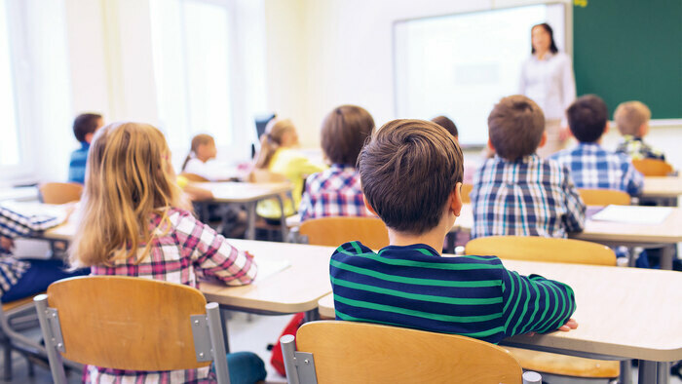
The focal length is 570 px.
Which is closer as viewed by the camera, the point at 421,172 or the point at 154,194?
the point at 421,172

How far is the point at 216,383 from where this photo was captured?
4.85 ft

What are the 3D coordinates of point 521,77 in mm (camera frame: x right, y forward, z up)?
(1609, 5102, 1019)

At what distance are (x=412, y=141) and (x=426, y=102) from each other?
17.6ft

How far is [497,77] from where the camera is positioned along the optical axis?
19.0 feet

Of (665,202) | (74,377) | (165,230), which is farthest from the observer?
(665,202)

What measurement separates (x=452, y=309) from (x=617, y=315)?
1.53 ft

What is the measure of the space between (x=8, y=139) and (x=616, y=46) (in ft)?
16.9

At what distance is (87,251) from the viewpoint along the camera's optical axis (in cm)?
145

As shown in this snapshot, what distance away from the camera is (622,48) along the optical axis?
17.2 ft

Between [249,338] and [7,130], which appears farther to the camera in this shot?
[7,130]

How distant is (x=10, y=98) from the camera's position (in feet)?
13.6

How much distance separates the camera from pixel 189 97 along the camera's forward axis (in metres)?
5.66

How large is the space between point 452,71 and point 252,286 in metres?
4.89

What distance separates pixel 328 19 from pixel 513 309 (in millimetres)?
5969

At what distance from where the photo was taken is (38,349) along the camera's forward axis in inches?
90.0

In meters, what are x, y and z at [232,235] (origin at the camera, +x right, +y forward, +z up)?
(-0.76, 4.01, -0.30)

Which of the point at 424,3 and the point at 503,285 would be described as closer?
the point at 503,285

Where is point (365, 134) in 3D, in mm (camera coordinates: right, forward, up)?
(97, 2244, 227)

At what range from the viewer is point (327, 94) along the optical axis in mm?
6652

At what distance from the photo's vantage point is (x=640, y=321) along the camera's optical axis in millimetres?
1155

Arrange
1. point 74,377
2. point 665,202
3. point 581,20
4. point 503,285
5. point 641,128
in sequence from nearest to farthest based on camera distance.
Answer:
1. point 503,285
2. point 74,377
3. point 665,202
4. point 641,128
5. point 581,20

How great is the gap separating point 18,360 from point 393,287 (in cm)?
257
